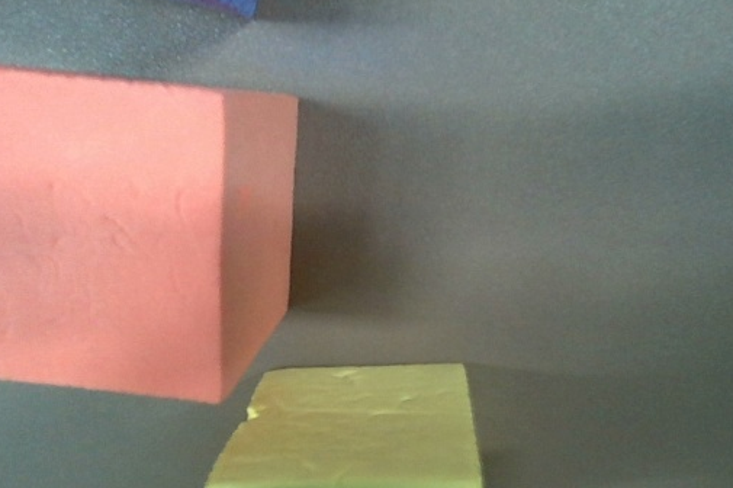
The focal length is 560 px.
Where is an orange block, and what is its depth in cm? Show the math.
Location: (115, 211)
Endpoints: (91, 388), (122, 80)
Size in pixels = sqrt((122 - 91)^2 + (388 - 80)^2) = 310 px
Actual size ≈ 6.0 cm
Distance = focal length * actual size / size in pixels = 560 * 6.0 / 310 = 10.8 cm
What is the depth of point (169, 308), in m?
0.108
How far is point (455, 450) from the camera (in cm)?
12.9
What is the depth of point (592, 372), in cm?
17.3
